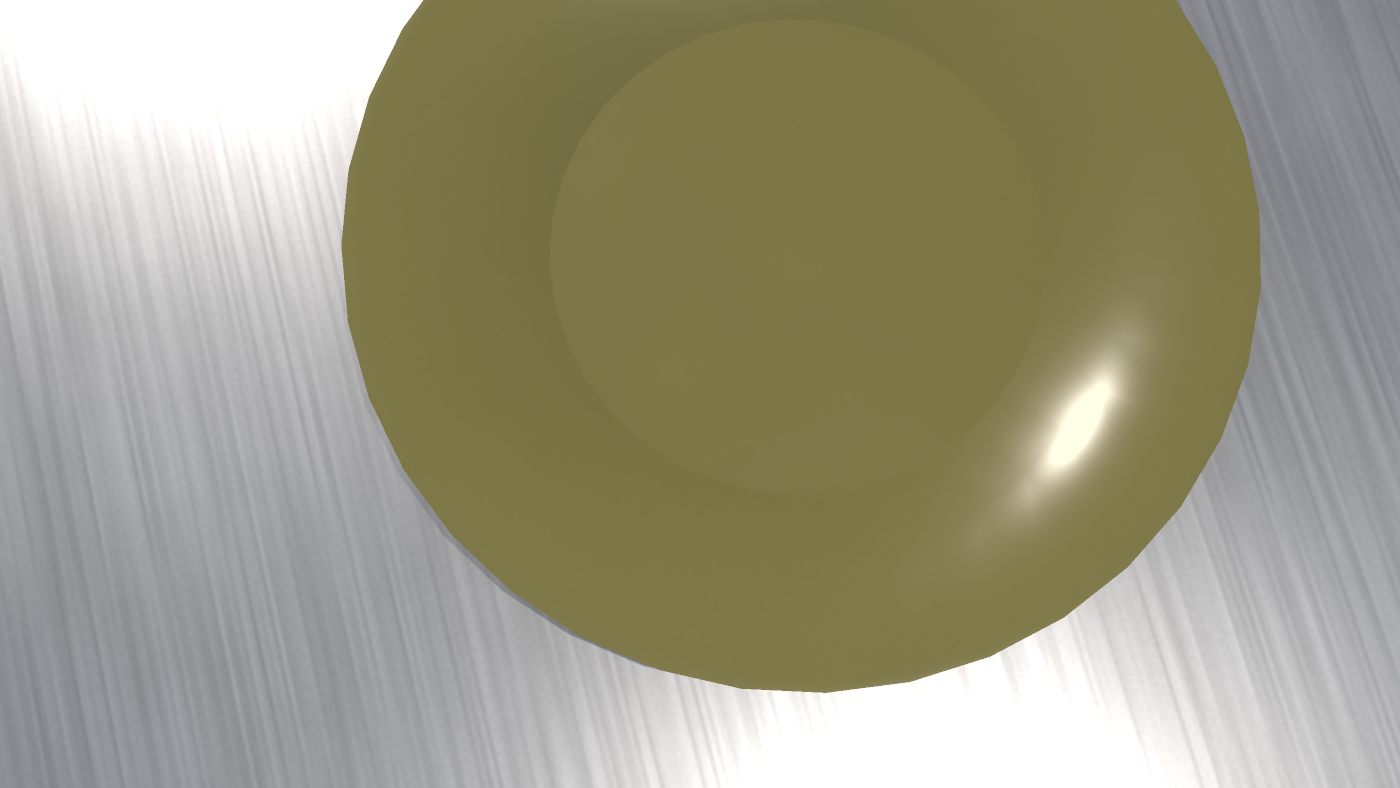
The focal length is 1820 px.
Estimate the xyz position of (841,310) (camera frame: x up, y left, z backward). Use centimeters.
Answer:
(1.4, -2.4, -31.0)

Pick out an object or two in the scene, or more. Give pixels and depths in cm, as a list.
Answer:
- plate (802,313): 31.0 cm

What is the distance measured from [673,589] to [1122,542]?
0.072 m

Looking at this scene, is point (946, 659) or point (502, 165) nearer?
point (946, 659)

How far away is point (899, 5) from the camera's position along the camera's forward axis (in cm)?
32.0

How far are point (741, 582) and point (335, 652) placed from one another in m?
0.069

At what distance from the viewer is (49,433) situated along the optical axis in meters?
0.310

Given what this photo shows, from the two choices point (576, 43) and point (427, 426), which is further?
point (576, 43)

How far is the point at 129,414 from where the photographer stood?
1.019 feet

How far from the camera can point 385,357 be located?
29.7cm

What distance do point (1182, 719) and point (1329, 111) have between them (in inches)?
4.37

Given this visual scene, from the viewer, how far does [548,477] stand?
0.297 m

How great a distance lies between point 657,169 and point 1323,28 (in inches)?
4.82

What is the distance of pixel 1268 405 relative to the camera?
31.1 cm

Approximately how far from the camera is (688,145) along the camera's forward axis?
1.040 ft

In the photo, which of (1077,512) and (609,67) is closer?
(1077,512)

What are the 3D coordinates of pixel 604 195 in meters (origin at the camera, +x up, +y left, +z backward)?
(0.034, 0.017, -0.315)

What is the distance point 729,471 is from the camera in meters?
0.304
